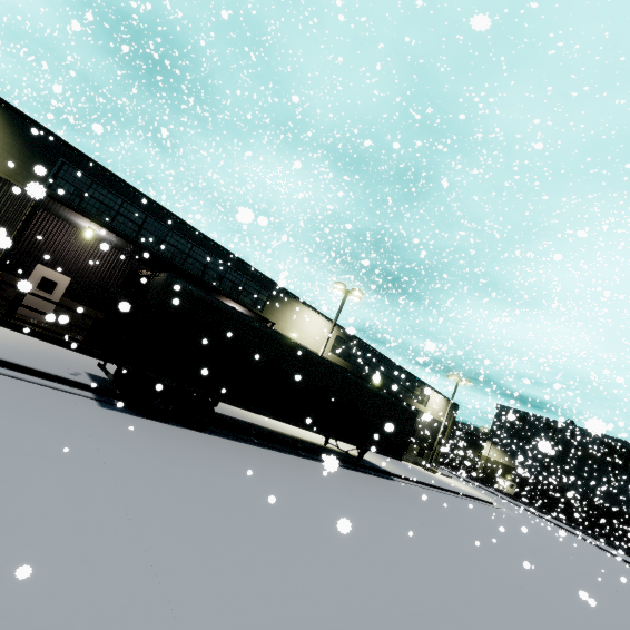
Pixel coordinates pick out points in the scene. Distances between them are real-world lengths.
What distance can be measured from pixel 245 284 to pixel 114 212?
797 centimetres

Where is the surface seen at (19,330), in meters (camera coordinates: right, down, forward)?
(-11.45, 0.61, 13.41)

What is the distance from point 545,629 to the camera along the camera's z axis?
23.2 feet

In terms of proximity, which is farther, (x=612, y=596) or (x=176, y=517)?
(x=612, y=596)

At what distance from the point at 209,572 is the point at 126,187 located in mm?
17793

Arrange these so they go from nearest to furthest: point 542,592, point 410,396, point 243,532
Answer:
point 243,532
point 542,592
point 410,396

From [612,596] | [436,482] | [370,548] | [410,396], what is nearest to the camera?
[370,548]

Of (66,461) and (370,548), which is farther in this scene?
(370,548)

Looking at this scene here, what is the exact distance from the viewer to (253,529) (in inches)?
226

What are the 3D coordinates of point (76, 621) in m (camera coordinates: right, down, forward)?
(-1.91, 2.45, 2.70)

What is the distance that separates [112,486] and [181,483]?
4.81ft

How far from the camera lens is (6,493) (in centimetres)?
387

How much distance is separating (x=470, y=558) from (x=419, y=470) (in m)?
20.7

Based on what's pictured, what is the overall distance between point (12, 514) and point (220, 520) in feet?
9.38

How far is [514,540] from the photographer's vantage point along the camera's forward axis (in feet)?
54.4

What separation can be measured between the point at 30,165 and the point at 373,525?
18624mm

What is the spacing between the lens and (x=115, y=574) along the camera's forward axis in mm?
3393

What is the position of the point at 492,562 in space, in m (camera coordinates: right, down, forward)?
(5.30, 7.43, 10.58)

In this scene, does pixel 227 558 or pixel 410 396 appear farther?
pixel 410 396

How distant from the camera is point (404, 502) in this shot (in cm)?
1398

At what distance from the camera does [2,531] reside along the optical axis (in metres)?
3.31

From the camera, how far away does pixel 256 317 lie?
21416mm

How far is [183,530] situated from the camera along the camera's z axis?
4752 millimetres
